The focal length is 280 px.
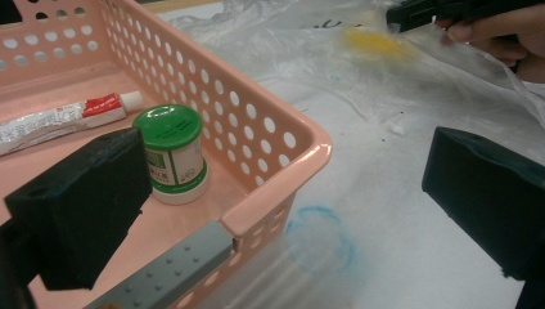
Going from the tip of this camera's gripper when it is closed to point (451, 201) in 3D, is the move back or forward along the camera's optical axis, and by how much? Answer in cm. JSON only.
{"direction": "back", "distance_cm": 3.0}

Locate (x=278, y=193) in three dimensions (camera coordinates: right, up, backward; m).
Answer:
(0.002, -0.014, -0.104)

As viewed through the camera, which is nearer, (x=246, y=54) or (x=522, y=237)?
(x=522, y=237)

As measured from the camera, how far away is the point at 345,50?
363 mm

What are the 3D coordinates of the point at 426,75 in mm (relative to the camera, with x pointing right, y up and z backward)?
(192, 100, -349)

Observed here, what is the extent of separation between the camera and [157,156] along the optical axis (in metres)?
0.158

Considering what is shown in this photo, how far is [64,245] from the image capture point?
5.5 centimetres

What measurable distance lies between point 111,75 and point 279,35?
0.700 ft

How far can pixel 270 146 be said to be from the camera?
6.26 inches

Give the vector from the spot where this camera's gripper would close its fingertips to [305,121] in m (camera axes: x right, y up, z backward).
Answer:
(0.011, 0.011, -0.027)

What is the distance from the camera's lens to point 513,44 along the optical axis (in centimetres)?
25.8

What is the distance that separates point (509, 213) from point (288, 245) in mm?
132

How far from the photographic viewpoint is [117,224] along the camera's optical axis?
0.071 m

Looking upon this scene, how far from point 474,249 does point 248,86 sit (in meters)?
0.187

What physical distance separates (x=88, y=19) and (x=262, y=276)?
28.1cm

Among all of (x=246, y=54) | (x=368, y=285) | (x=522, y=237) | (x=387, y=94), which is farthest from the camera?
(x=246, y=54)

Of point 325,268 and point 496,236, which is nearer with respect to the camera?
point 496,236

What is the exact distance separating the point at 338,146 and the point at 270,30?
223 mm

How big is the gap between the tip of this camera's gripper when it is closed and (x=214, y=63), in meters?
0.086

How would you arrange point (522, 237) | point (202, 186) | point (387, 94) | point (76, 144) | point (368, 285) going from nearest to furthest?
point (522, 237), point (368, 285), point (202, 186), point (76, 144), point (387, 94)

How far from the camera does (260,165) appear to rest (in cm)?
17.4

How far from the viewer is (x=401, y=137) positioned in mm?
264

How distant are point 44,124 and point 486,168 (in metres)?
0.261

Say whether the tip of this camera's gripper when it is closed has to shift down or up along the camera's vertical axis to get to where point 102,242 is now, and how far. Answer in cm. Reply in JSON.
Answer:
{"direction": "down", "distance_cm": 2.5}

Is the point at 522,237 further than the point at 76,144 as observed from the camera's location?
No

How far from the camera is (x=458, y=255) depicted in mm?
186

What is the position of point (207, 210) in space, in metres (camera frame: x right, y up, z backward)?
(-0.044, -0.038, -0.189)
